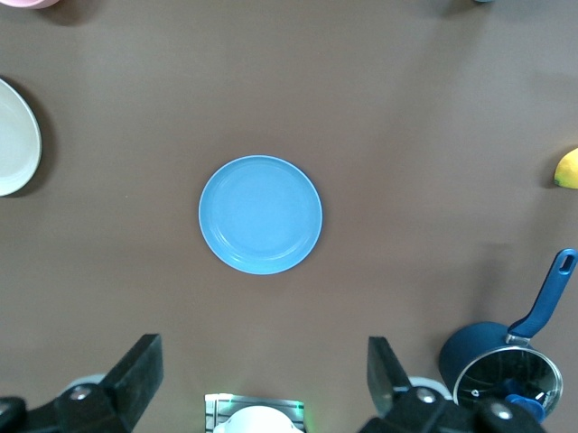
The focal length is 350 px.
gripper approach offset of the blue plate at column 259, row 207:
41.9 centimeters
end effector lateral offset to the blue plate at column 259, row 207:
3.7 centimeters to the left
